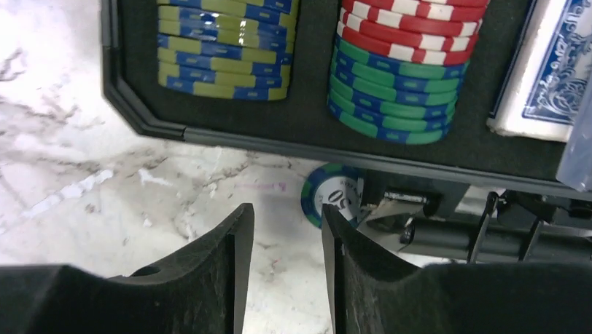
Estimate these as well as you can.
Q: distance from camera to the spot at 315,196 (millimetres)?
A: about 165 millimetres
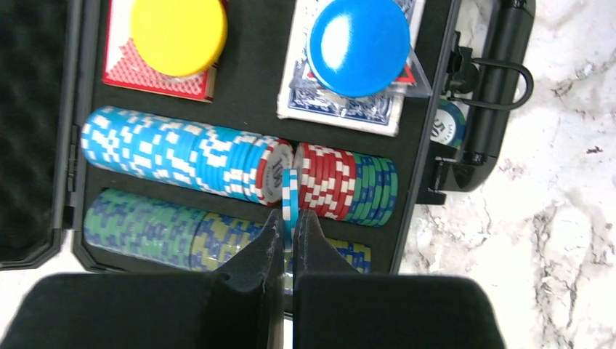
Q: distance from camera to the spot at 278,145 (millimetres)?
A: about 175 millimetres
